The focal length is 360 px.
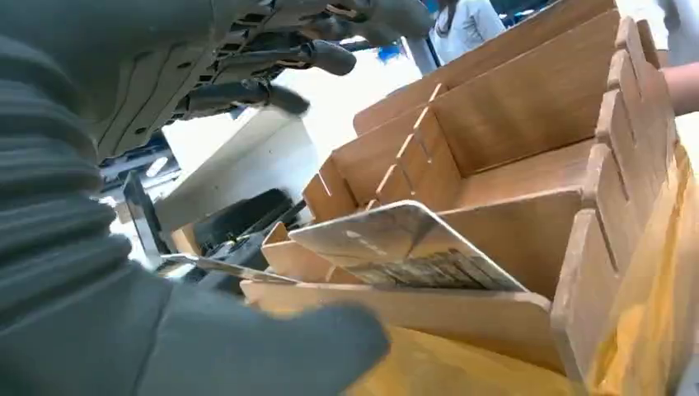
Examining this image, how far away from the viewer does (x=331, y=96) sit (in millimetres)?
557

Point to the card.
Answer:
(407, 248)
